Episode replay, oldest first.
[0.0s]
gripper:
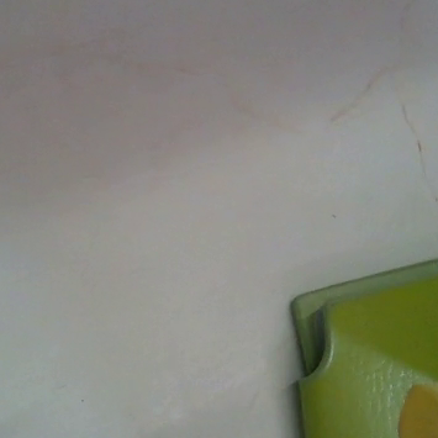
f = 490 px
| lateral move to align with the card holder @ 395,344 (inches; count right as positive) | 4 |
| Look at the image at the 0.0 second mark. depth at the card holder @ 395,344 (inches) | 7 |
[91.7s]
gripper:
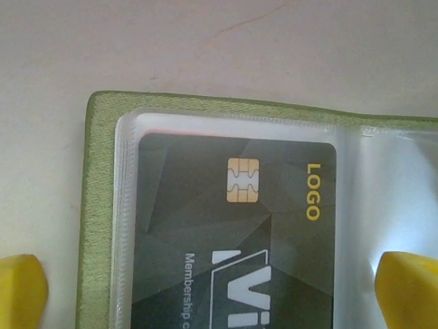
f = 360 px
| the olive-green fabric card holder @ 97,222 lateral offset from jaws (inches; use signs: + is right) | -1 |
